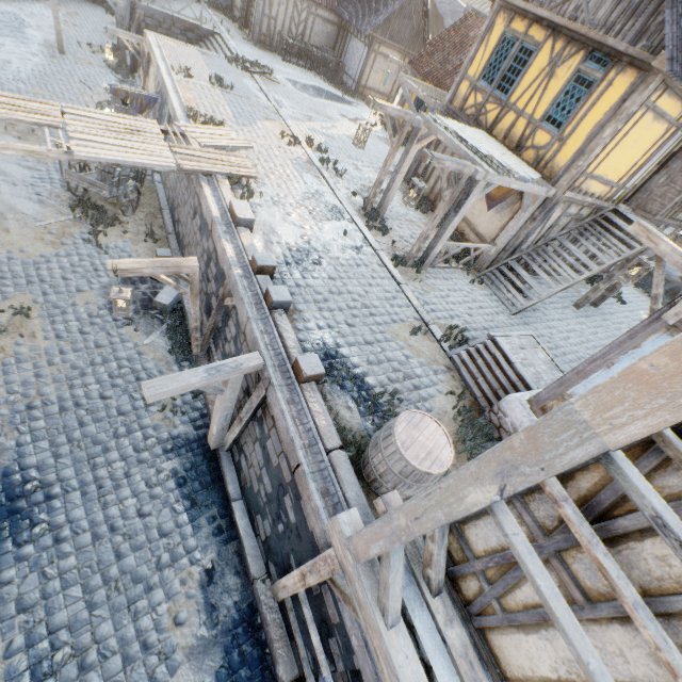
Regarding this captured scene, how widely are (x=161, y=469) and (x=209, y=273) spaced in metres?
4.78

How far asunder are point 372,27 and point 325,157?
11615 millimetres

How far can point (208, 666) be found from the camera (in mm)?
5332

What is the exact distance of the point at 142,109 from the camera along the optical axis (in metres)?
11.6

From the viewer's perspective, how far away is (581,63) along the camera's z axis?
884 cm

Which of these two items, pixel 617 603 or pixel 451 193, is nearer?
pixel 617 603

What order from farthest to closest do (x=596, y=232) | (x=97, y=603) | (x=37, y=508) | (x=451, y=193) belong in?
1. (x=596, y=232)
2. (x=451, y=193)
3. (x=37, y=508)
4. (x=97, y=603)

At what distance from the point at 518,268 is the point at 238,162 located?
360 inches

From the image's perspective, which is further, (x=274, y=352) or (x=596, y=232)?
(x=596, y=232)

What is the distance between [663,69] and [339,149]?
1008cm

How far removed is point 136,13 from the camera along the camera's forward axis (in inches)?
685

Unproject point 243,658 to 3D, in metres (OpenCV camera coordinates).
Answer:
(-1.58, 5.12, 5.51)

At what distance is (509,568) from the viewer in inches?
121

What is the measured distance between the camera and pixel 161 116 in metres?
13.3

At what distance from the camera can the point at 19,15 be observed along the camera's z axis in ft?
61.6

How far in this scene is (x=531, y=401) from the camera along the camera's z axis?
618cm

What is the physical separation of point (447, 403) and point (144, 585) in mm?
6344

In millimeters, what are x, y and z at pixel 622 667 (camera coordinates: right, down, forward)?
(1979, 2294, 2395)

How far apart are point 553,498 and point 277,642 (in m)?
5.52

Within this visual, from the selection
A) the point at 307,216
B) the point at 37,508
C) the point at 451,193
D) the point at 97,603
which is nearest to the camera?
the point at 97,603

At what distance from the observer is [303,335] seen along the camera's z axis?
21.8 ft

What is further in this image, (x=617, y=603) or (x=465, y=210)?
(x=465, y=210)

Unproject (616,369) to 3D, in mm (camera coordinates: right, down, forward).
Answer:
(4071, 417, 5039)
